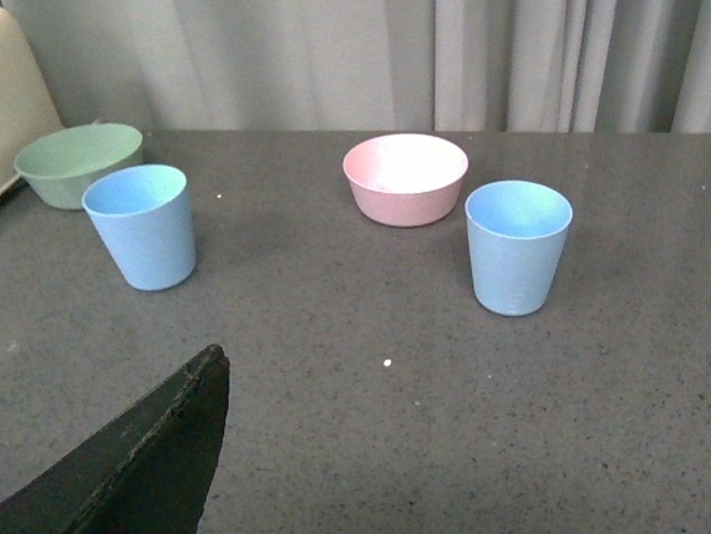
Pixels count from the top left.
Which of the image's two halves, left or right, should you print if you want the toaster in the print?
Answer:
left
Would moving the toaster a bit to the left, as the camera sees it, bring it sideways closer to the cup?
Answer:
no
If the cup swapped spots with whatever lies at the centre of the frame, would the centre item head left or right?
Answer:
right
If this image were a map with north pointing up, which of the toaster or the cup would lie further north?
Answer:
the toaster
